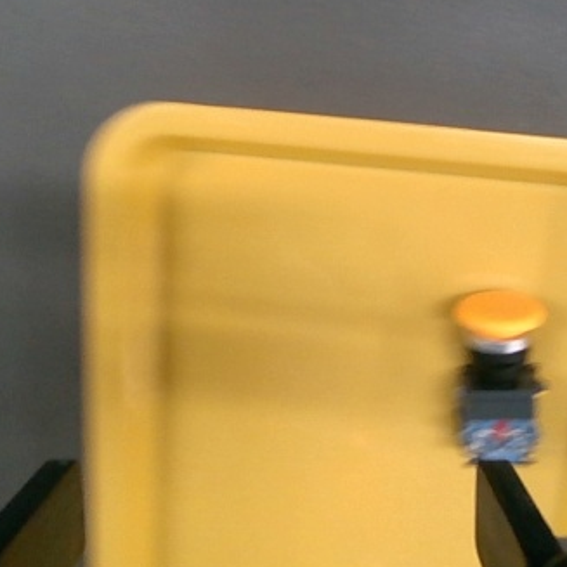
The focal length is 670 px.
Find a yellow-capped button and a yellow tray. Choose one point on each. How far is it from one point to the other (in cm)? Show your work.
Yellow-capped button: at (503, 314), depth ≈ 30.7 cm
Yellow tray: at (280, 482), depth ≈ 36.4 cm
Offset across the image ≈ 14.3 cm
Depth offset = 36.4 - 30.7 = 5.7 cm
Distance = sqrt(offset across the image^2 + depth offset^2) = sqrt(14.3^2 + 5.7^2) = 15.4 cm
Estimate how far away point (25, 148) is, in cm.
33.5
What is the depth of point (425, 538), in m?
0.364
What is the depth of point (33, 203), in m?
0.342
